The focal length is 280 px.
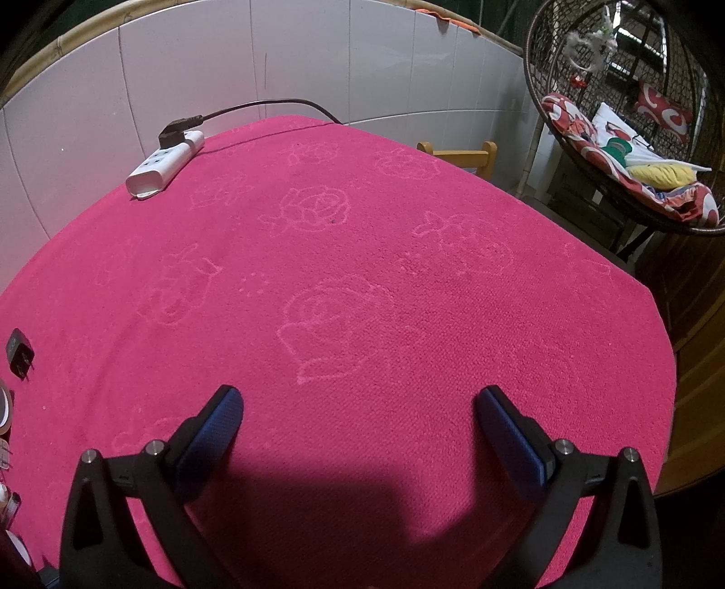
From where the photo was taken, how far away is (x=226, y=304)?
13.9 cm

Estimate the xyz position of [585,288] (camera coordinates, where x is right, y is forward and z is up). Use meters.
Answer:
(0.155, 0.146, 0.012)

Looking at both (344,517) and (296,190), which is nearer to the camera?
(344,517)

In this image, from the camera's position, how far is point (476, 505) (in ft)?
0.271

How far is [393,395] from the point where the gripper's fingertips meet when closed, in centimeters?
2.1

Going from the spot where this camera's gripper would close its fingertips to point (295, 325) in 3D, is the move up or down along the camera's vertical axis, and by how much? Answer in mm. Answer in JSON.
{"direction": "up", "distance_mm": 27}

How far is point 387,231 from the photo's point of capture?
0.172 m

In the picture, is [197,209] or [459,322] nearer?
[459,322]

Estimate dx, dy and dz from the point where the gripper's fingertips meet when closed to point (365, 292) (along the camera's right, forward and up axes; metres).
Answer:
(0.002, 0.015, 0.043)

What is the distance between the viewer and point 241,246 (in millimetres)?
166

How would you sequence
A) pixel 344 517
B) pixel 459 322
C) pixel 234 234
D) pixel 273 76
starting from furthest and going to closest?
pixel 273 76
pixel 234 234
pixel 459 322
pixel 344 517

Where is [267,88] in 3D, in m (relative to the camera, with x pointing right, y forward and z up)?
(-0.146, 0.325, 0.344)

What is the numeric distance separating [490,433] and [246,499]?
0.100 metres

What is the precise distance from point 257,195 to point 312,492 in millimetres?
207

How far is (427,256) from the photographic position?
0.524 feet

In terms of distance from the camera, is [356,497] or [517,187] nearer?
[356,497]

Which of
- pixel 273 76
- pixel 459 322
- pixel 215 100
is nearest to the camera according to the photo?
pixel 459 322

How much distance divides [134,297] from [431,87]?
766 millimetres

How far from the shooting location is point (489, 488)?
0.284ft

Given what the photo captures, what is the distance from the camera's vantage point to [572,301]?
0.457ft

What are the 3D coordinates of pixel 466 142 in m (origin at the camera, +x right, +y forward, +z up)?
(0.375, 0.812, 0.579)

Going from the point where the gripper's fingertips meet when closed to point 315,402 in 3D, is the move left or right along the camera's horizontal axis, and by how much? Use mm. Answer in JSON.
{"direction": "left", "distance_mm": 20}

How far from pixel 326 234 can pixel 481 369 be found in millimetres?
119

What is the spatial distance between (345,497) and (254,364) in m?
0.070

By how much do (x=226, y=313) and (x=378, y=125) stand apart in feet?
1.905

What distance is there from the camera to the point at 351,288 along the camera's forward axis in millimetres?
145

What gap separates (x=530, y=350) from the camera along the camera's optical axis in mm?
123
